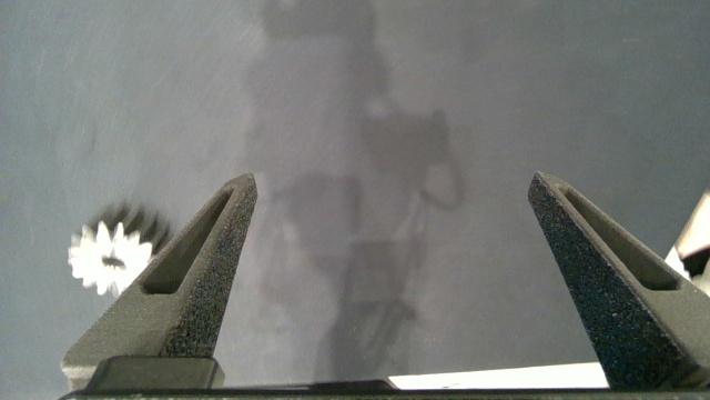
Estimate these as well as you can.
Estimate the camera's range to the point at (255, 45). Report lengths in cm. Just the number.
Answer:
20.3
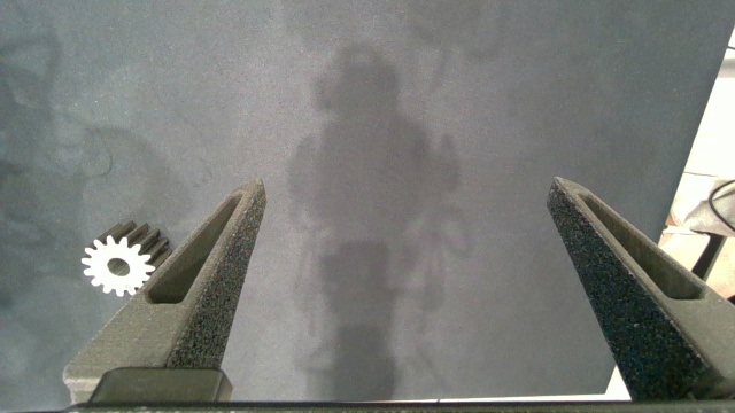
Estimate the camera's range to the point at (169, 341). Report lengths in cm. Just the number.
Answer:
6.7
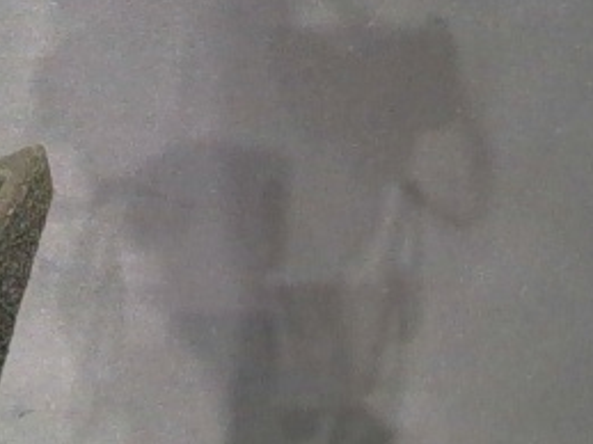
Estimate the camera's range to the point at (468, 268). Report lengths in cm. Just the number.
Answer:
28.2
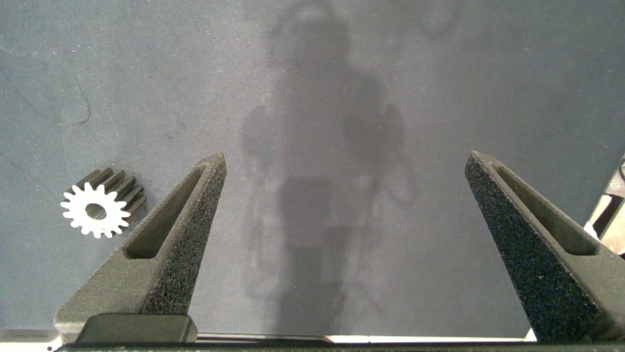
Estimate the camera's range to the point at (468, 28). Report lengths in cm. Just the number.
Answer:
23.5
